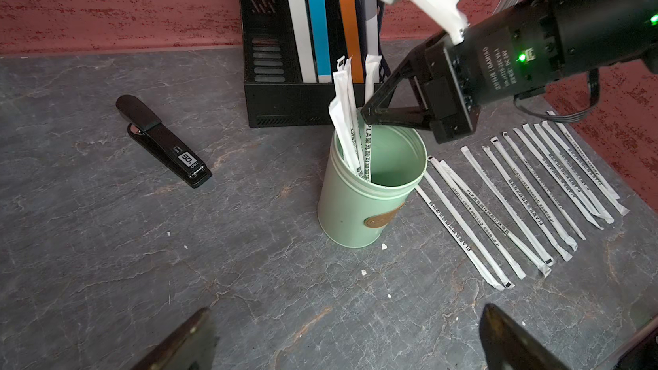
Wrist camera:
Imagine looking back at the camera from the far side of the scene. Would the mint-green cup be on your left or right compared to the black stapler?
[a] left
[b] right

[a] left

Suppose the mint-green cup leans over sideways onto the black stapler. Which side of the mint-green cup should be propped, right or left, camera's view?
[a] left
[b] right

[a] left

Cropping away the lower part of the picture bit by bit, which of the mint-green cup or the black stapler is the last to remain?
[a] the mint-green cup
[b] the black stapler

[b] the black stapler

